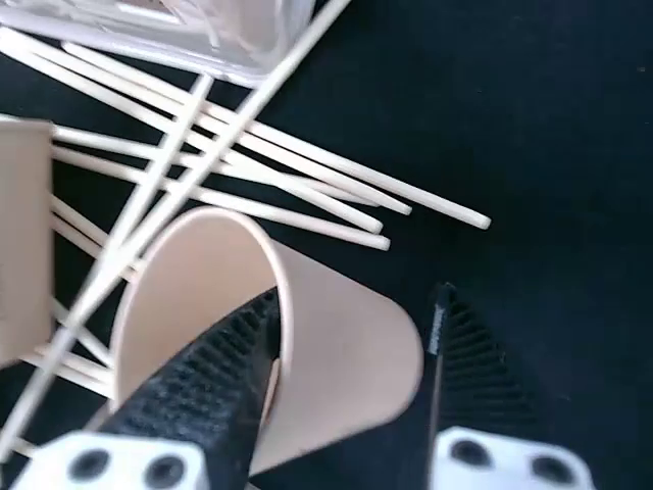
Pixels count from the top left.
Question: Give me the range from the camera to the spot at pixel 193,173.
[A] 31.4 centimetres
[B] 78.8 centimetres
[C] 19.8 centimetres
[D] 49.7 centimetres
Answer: C

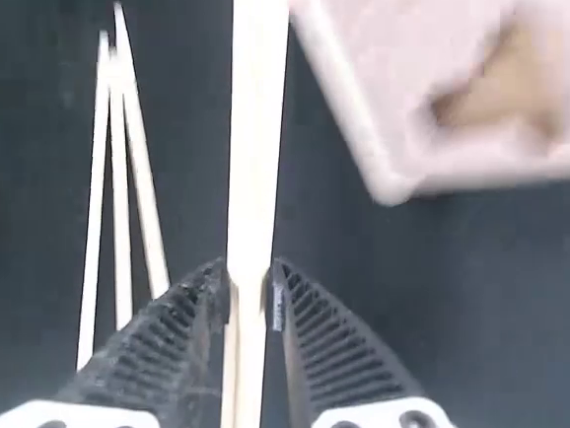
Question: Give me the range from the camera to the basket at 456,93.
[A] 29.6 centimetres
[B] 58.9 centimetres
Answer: A

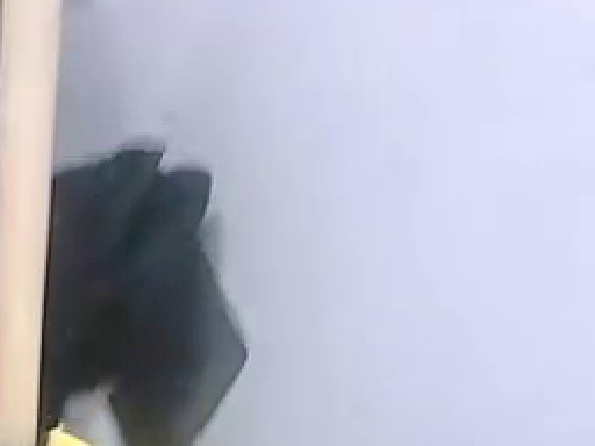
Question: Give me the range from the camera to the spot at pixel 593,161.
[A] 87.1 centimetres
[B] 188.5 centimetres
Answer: A

